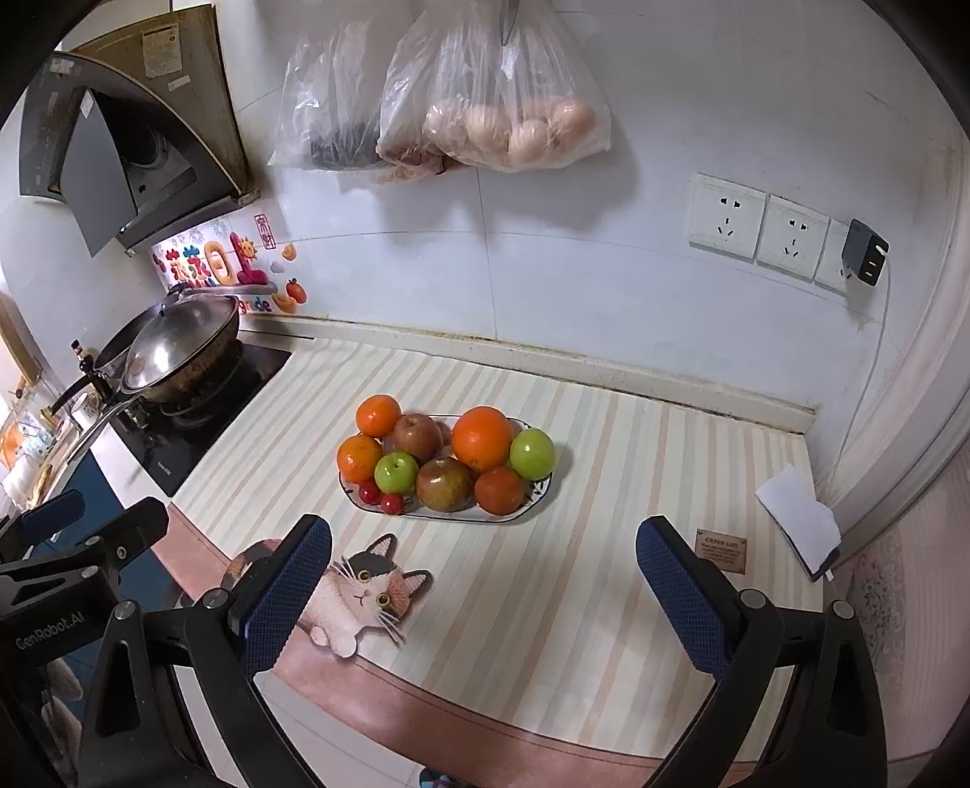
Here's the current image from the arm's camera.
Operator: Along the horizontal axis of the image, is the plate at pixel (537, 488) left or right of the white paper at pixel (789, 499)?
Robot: left
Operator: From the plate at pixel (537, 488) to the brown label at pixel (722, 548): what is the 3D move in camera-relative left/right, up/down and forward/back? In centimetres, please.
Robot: right: 22.2; down: 7.4; back: 7.2
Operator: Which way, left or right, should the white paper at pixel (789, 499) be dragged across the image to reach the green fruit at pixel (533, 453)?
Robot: left
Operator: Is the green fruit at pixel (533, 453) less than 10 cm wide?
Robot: yes
